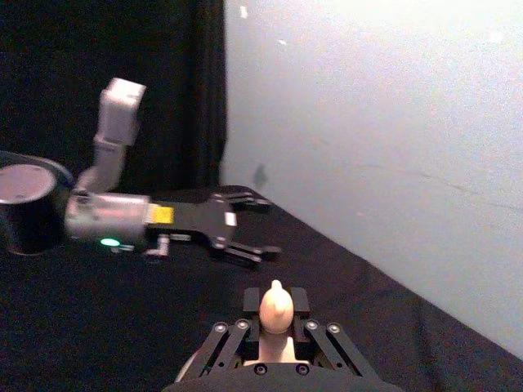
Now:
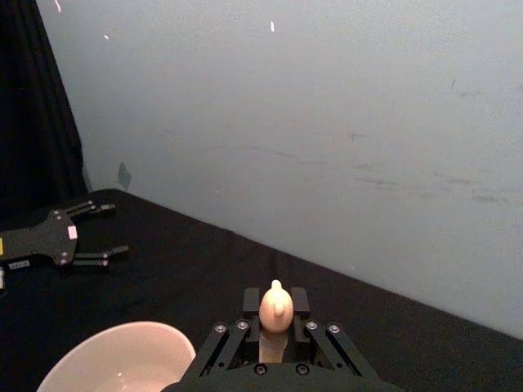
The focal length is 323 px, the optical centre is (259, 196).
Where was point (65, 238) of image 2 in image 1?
[223, 223]
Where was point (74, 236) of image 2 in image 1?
[232, 223]
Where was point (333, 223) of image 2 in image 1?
[519, 289]
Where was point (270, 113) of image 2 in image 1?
[461, 140]
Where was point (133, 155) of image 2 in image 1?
[276, 158]
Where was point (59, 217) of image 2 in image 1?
[219, 201]
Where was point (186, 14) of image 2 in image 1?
[380, 22]
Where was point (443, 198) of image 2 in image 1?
out of view
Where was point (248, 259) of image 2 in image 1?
[388, 298]
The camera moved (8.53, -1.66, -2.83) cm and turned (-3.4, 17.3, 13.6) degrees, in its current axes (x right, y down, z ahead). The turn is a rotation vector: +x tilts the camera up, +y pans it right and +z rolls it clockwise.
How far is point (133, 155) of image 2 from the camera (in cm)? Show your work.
In image 1: (276, 158)
Lens distortion: small
Corrected for the turn = (276, 158) rotated by (3.4, -17.3, -13.6) degrees = (165, 146)
Disparity in x = 165 − 133 = 32 px
Pixels from centre = 165 − 259 = -94 px
Depth = (focal length × move right − pixels from centre × move ahead) ÷ disparity = (323 × 8.53 − (-94) × (-2.83)) ÷ 32 = (2755.19 − 266.02) ÷ 32 = 2489.17 ÷ 32 = 77.8 cm
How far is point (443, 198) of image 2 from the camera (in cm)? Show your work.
In image 1: out of view, so can't triangulate
Estimated depth ≈ 38.7 cm
